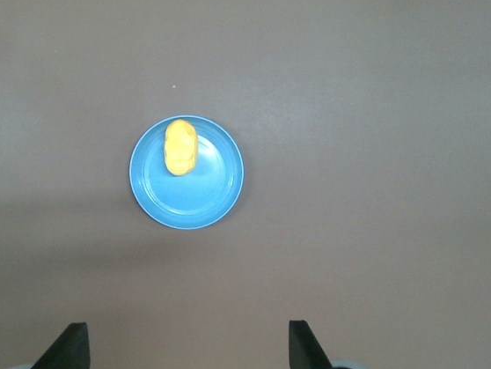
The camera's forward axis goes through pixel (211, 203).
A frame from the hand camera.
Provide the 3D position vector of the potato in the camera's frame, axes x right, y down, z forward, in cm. (-5.0, -8.8, 55.0)
